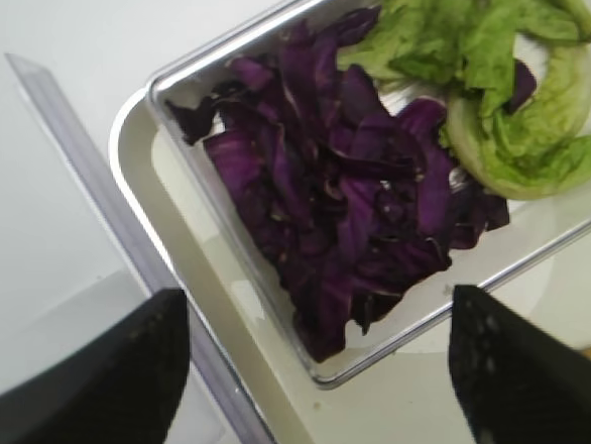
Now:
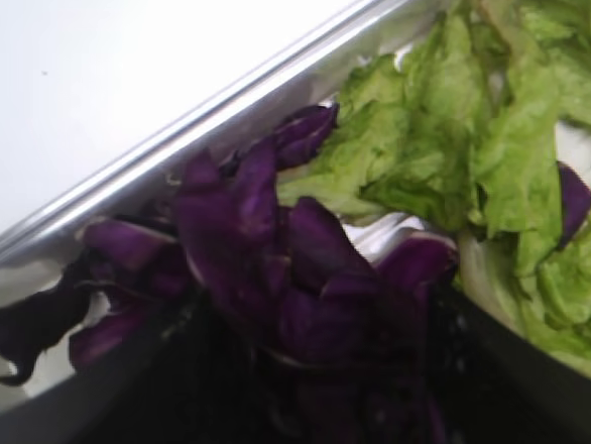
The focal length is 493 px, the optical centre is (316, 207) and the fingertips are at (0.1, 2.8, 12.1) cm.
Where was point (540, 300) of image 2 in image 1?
[493, 140]
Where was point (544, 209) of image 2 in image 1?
[502, 79]
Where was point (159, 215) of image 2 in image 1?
[269, 62]
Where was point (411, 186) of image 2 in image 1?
[422, 56]
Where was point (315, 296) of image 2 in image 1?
[354, 130]
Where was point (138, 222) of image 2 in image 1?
[259, 62]
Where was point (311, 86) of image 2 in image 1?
out of view
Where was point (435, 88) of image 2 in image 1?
out of view
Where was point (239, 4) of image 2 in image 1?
out of view
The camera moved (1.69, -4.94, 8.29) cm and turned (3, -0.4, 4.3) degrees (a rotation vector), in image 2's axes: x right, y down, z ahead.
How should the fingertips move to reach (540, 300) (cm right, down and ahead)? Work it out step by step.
In image 1: (493, 140)
Lens distortion: small
Corrected for the turn = (493, 140) rotated by (-3, 0.4, -4.3) degrees = (491, 153)
Disparity in y = 153 - 300 = -147 px
Pixels from centre = 153 - 207 = -54 px
Depth = (focal length · move down - pixels from centre · move ahead) / disparity = (493 · (-4.94) - (-54) · 8.29) / (-147) = (-2435.42 - (-447.66)) / (-147) = -1987.76 / (-147) = 13.5 cm
Right of the camera = (x - centre x) · depth / focal length = (540 - 316) · 13.5 / 493 = 6.1 cm
Down from the camera = (y - centre y) · depth / focal length = (300 - 207) · 13.5 / 493 = 2.5 cm
From the fingertips = (right, down, depth) - fingertips = (6.1, 2.5, 13.5) - (0.1, 2.8, 12.1) = (6.0, -0.3, 1.4) cm
Would the fingertips close on that exact spot? no
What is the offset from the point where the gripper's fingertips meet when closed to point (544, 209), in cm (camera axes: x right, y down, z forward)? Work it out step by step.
In image 1: (502, 79)
Lens distortion: small
Corrected for the turn = (502, 79) rotated by (-3, 0.4, -4.3) degrees = (494, 92)
Disparity in y = 92 - 209 = -117 px
Pixels from centre = 92 - 207 = -115 px
Depth = (focal length · move down - pixels from centre · move ahead) / disparity = (493 · (-4.94) - (-115) · 8.29) / (-117) = (-2435.42 - (-953.35)) / (-117) = -1482.07 / (-117) = 12.7 cm
Right of the camera = (x - centre x) · depth / focal length = (544 - 316) · 12.7 / 493 = 5.9 cm
Down from the camera = (y - centre y) · depth / focal length = (209 - 207) · 12.7 / 493 = 0.1 cm
From the fingertips = (right, down, depth) - fingertips = (5.9, 0.1, 12.7) - (0.1, 2.8, 12.1) = (5.8, -2.7, 0.6) cm
Would the fingertips close on that exact spot? no
